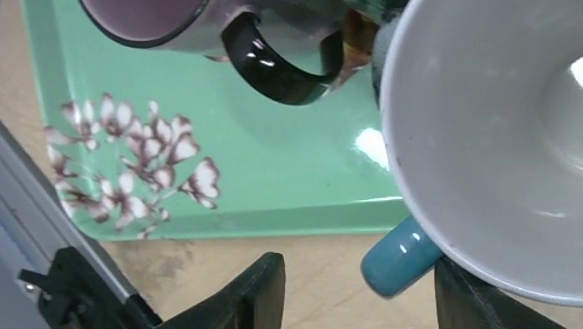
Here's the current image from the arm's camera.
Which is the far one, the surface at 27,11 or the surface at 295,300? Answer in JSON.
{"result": "surface at 27,11"}
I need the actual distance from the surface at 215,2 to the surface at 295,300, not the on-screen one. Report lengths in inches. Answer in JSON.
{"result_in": 6.6}
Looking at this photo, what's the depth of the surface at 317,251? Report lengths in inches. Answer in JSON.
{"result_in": 10.5}
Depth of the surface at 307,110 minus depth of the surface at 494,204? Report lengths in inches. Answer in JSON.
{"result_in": 5.8}
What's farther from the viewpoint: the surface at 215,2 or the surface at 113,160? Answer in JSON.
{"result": "surface at 113,160"}
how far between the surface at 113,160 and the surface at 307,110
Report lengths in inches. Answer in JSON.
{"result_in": 6.3}
